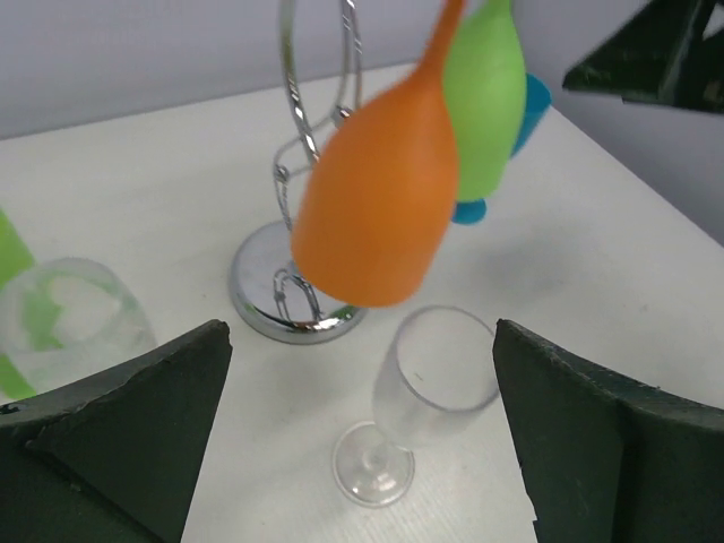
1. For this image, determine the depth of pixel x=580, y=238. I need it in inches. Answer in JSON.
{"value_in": 22.2}
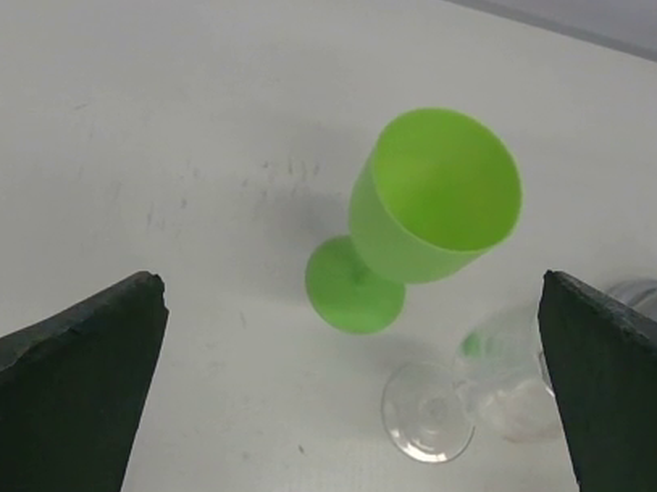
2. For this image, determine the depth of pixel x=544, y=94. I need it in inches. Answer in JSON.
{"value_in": 23.3}
